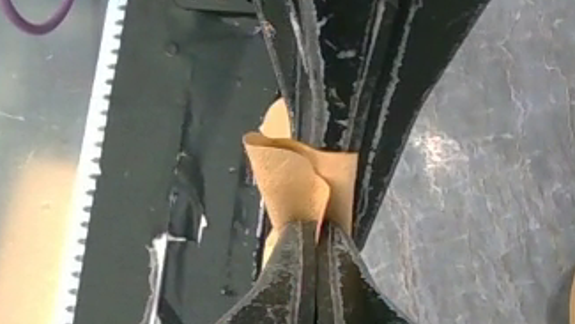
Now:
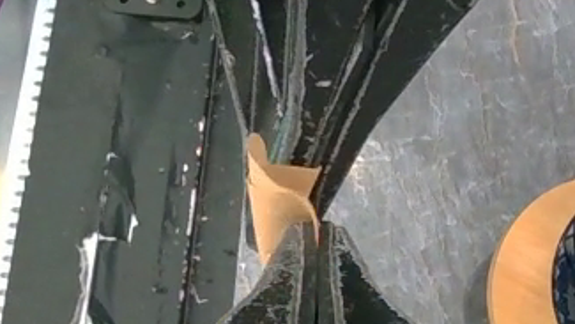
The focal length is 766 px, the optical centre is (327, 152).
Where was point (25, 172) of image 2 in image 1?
[96, 171]
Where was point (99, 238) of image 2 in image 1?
[169, 238]
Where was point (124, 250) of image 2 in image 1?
[193, 251]
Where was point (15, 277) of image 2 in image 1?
[86, 276]
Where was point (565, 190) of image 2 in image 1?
out of view
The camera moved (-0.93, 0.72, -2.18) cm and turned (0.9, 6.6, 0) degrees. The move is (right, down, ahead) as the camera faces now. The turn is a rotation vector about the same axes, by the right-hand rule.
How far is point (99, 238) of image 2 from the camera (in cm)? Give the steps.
Match in image 1: (169, 238)
Lens distortion: small
Without the rotation = (169, 238) rotated by (-0.9, -6.6, 0) degrees = (74, 253)
Shift in x = 74 - 99 = -25 px
Pixels from centre = 74 - 327 = -253 px
Depth = (focal length * move right - pixels from centre * move ahead) / shift = (766 * (-0.93) - (-253) * (-2.18)) / (-25) = (-712.38 - 551.54) / (-25) = -1263.92 / (-25) = 50.6 cm
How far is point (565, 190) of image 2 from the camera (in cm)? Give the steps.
Match in image 1: out of view, so can't triangulate
Estimated depth ≈ 37.2 cm
